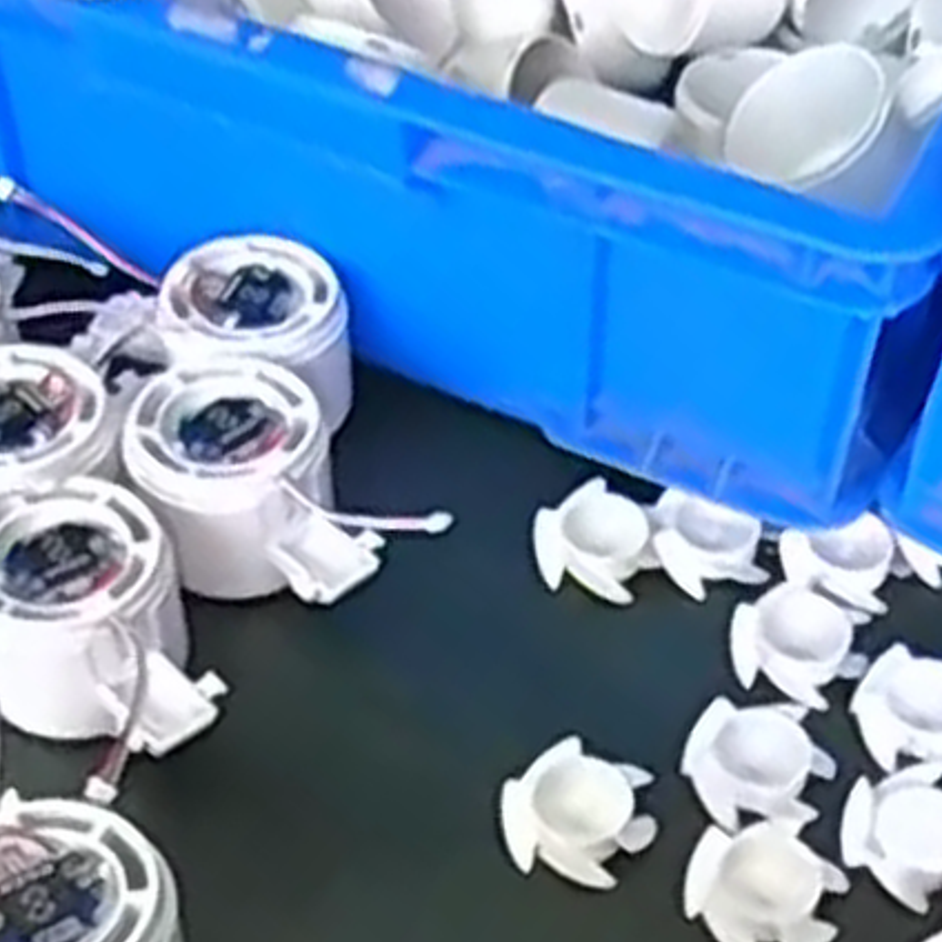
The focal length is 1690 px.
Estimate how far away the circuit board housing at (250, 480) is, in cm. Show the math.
Endpoints: (198, 360), (305, 601)
Physical size ≈ 7.8 cm
Size in pixels = √((305 − 198)² + (601 − 360)²) = 264 px
Distance from the camera = focal length × physical size / size in pixels = 1690 × 7.8 / 264 = 49.9 cm
